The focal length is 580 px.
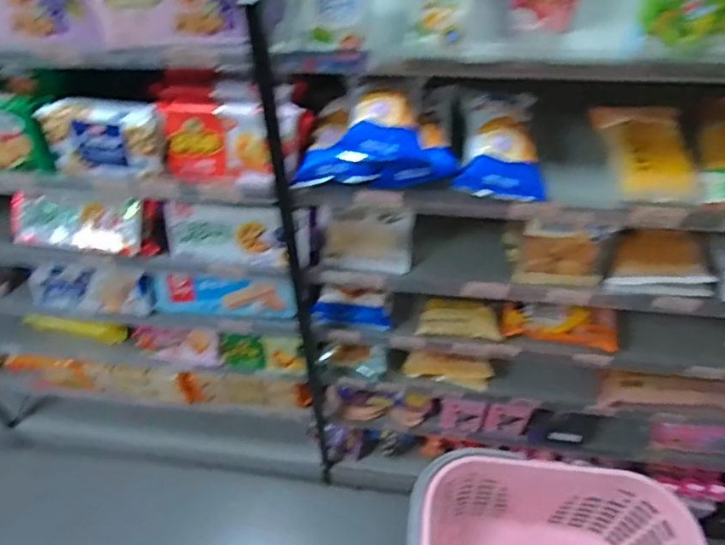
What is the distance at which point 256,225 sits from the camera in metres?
0.872

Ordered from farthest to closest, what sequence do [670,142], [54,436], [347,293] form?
[54,436], [347,293], [670,142]

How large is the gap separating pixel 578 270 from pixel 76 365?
110.6cm

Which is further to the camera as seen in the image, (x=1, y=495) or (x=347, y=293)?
(x=1, y=495)

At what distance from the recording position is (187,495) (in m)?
1.739

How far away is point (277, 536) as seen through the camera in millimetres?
1710

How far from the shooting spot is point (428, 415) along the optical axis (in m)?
1.317

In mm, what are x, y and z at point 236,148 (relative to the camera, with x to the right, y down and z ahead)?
(-164, -159, 741)

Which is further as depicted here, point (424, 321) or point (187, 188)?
point (424, 321)

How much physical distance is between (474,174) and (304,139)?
21.6 cm

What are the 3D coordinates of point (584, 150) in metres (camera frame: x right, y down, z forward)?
(0.304, -0.169, 0.844)

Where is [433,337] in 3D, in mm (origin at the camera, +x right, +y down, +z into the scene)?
(120, 113, 1038)

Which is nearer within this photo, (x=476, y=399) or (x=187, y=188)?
(x=187, y=188)

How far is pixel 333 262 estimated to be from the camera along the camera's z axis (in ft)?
3.022

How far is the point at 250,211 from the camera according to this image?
0.895 m

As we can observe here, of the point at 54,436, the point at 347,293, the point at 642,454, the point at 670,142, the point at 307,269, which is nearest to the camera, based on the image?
the point at 670,142

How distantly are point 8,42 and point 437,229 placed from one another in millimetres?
649

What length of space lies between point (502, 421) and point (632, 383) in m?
0.296

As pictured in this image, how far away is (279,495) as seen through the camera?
171.0 cm

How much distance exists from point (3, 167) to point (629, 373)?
1.081 meters

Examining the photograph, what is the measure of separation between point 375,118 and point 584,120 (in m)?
0.330

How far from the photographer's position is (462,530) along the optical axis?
111.6 centimetres

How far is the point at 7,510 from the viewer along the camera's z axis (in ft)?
5.854
